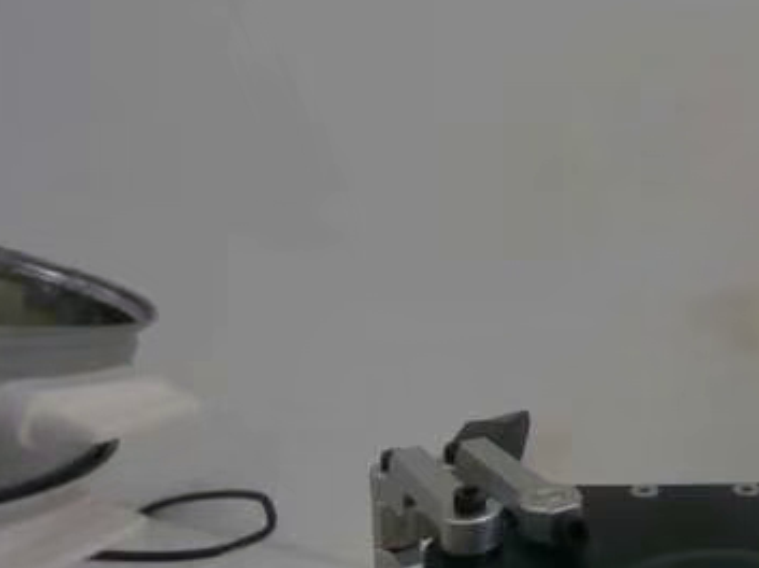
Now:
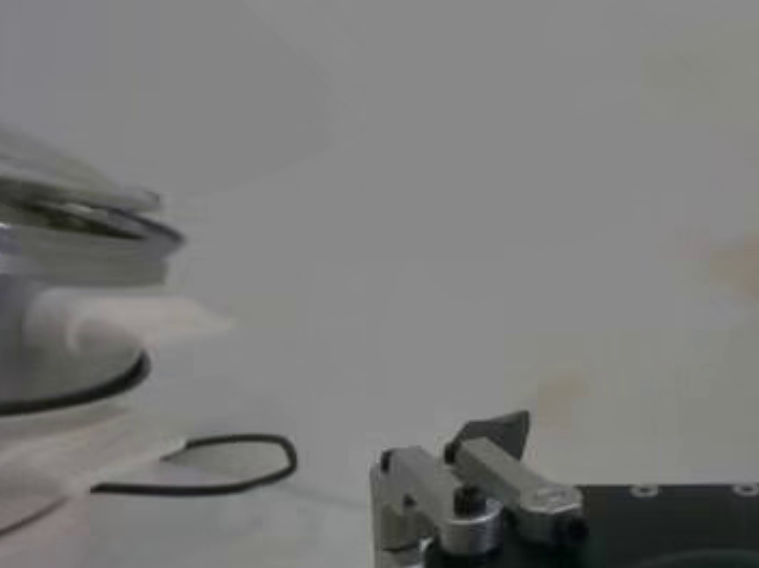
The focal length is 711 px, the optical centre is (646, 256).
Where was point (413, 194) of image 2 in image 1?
[398, 249]
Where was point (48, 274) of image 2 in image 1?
[5, 368]
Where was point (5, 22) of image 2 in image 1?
[2, 83]
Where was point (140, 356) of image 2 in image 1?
[106, 434]
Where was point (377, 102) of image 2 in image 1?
[363, 158]
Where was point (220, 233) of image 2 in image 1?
[207, 288]
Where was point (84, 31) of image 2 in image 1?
[78, 91]
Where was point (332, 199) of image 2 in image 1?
[318, 253]
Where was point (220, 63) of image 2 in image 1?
[209, 121]
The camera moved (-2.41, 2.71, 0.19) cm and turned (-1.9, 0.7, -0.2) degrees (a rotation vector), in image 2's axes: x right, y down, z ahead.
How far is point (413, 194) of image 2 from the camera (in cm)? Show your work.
Match in image 1: (398, 249)
Lens distortion: small
With the camera's turn undone = (398, 249) rotated by (1.9, -0.7, 0.2) degrees = (388, 224)
Parallax in y = 224 - 194 = 30 px
Pixels from centre = 224 - 256 = -32 px
Depth = (focal length * move down - pixels from centre * move ahead) / parallax = (711 * 2.71 - (-32) * 0.19) / 30 = (1926.81 - (-6.08)) / 30 = 1932.89 / 30 = 64.4 cm
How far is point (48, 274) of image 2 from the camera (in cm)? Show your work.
Match in image 1: (5, 368)
Lens distortion: too large to triangulate
Estimated depth ~ 27.5 cm
